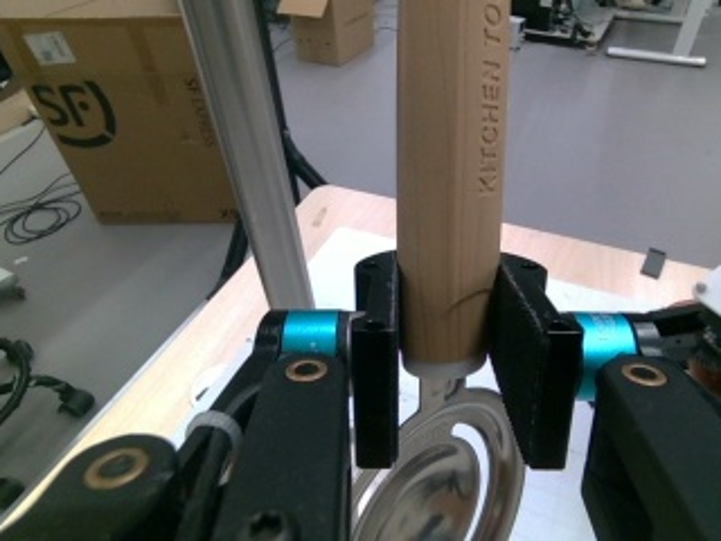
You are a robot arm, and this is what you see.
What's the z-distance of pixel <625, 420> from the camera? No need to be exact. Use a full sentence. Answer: From the viewpoint of this photo, pixel <625, 420> is 6 cm away.
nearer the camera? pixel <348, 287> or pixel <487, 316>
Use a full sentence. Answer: Comparing pixel <348, 287> and pixel <487, 316>, the smaller distance from the camera belongs to pixel <487, 316>.
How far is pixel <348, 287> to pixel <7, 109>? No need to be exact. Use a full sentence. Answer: Measured point to point, pixel <348, 287> and pixel <7, 109> are 232 cm apart.
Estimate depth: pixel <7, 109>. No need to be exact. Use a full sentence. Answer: Seen from the camera, pixel <7, 109> lies at a depth of 219 cm.
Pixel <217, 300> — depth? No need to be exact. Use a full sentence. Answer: The distance between the lens and pixel <217, 300> is 56 cm.
